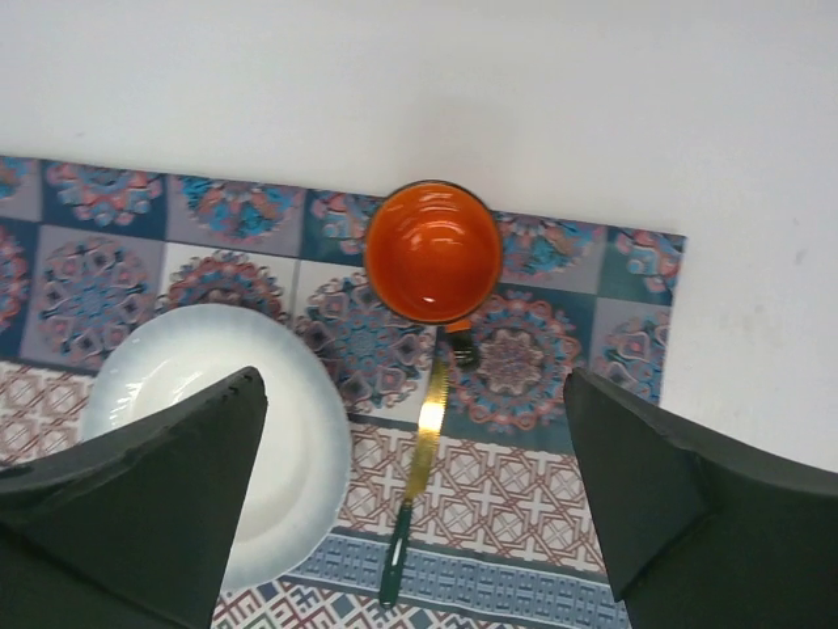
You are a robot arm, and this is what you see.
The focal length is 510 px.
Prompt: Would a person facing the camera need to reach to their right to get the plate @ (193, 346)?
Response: Yes

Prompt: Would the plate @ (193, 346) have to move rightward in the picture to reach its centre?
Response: Yes

